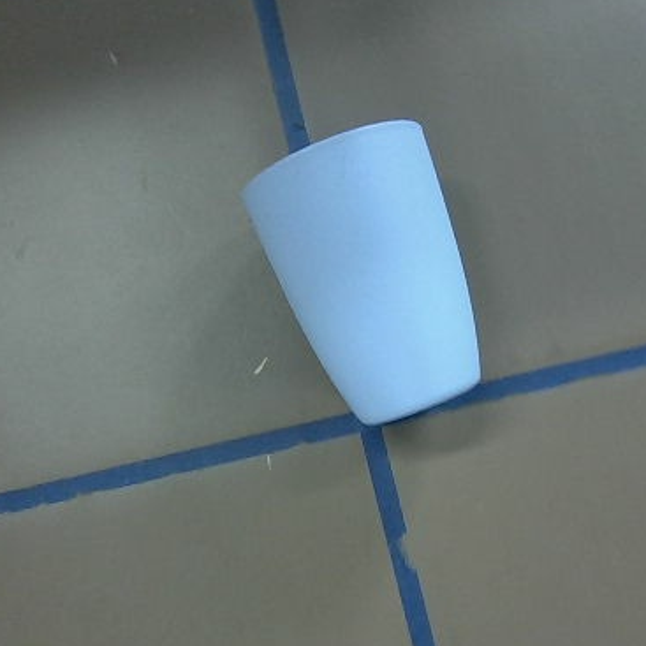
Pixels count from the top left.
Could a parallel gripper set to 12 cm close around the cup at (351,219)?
yep
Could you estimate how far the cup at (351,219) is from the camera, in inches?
11.8 in, roughly.
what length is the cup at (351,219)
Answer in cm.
Estimated 10.5 cm.
